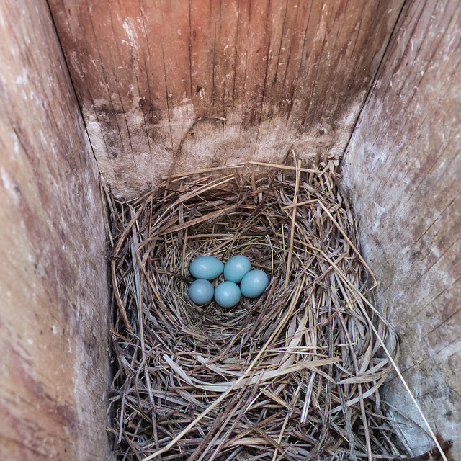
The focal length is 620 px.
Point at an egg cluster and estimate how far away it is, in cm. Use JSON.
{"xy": [230, 283], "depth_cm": 38.0}
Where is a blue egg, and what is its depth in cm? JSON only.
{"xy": [206, 267], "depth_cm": 38.0}
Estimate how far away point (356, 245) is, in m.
0.360
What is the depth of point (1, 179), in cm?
24.3
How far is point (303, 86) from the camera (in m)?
0.336
